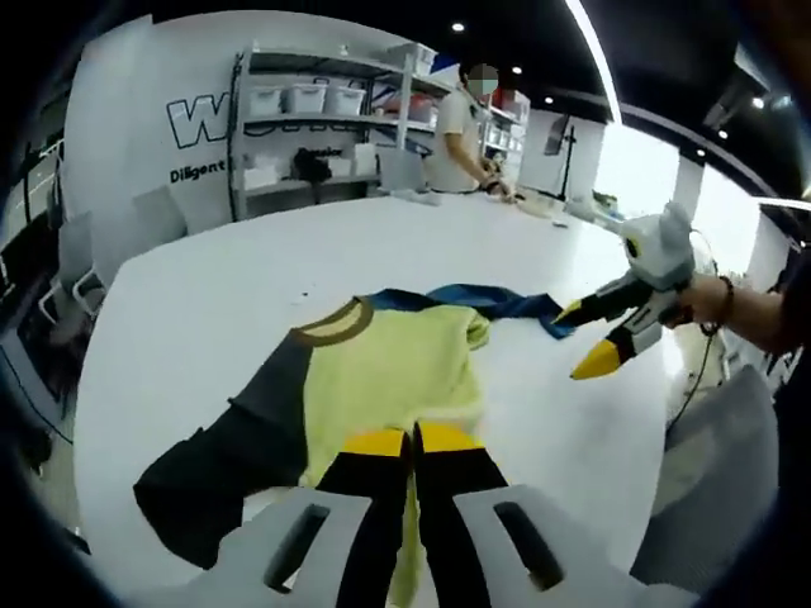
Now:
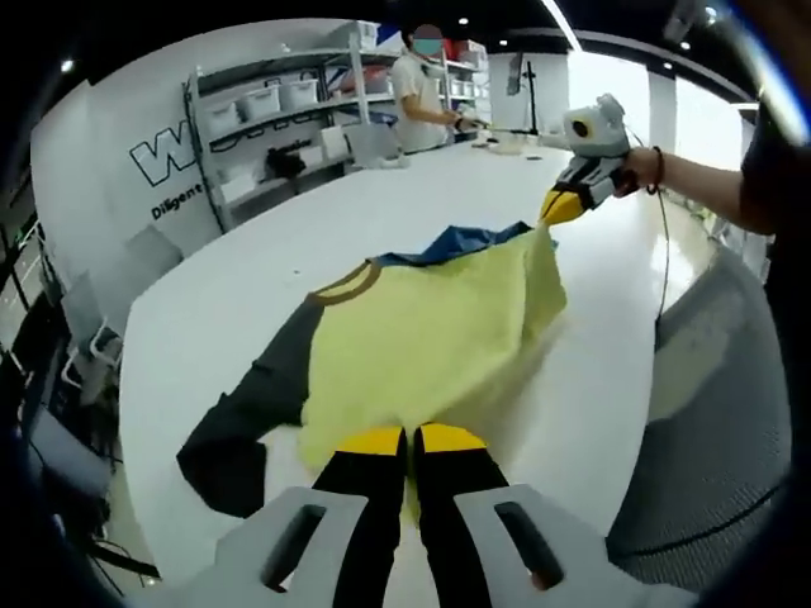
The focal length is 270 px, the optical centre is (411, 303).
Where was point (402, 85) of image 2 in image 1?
[448, 121]
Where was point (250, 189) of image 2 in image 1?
[271, 183]
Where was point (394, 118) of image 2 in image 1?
[429, 151]
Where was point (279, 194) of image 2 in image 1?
[298, 197]
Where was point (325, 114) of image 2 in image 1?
[362, 128]
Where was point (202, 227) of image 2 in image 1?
[214, 206]
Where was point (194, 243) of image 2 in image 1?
[202, 221]
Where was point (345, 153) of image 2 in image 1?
[372, 174]
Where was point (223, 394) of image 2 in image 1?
[199, 429]
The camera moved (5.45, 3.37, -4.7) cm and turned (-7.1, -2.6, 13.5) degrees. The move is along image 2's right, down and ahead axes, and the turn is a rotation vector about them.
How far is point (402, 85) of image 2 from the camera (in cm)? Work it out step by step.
In image 1: (448, 121)
Lens distortion: too large to triangulate
Estimated depth ≈ 113.4 cm
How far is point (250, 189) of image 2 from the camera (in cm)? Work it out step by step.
In image 1: (271, 183)
Lens distortion: too large to triangulate
Estimated depth ≈ 162.8 cm
